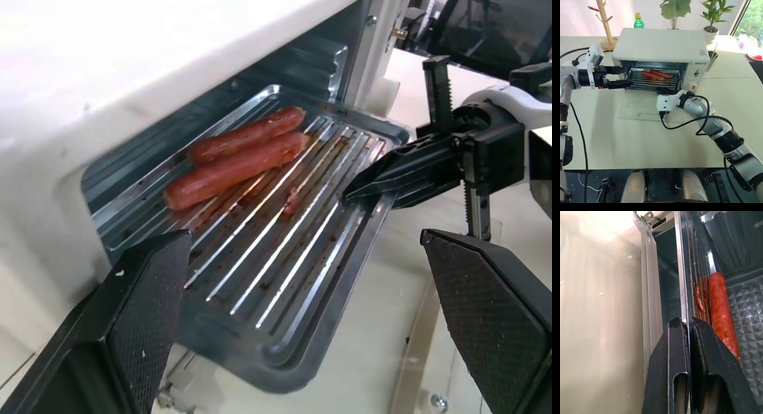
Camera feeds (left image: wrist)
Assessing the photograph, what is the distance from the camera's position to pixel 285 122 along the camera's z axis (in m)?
0.256

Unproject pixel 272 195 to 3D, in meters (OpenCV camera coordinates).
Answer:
(-0.002, -0.009, 0.224)

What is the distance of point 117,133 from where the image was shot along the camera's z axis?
0.072 metres

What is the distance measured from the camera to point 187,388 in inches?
7.79

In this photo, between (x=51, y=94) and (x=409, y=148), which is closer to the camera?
(x=51, y=94)

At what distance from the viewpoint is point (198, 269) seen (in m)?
0.181

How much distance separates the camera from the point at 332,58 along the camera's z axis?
280 millimetres

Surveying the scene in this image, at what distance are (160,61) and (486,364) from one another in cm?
10.1

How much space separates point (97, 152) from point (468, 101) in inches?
8.62

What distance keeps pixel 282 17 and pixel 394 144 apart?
177 mm

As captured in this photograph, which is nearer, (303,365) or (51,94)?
(51,94)

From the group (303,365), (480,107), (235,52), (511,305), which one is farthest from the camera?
(480,107)

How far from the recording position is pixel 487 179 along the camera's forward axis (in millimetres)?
190

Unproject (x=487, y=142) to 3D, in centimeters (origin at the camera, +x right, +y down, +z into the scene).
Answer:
(11.2, -3.5, 17.9)

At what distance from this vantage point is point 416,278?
267mm

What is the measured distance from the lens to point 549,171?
0.552 ft

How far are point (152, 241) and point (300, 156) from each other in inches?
7.05

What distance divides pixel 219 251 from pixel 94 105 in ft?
0.429

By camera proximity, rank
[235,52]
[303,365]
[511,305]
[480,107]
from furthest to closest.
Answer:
[480,107]
[303,365]
[235,52]
[511,305]

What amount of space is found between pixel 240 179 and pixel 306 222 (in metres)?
0.053

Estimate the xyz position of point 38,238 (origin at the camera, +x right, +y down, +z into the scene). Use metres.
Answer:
(-0.048, 0.006, 0.068)

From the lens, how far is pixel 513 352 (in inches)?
2.50

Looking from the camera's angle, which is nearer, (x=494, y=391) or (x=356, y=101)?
(x=494, y=391)
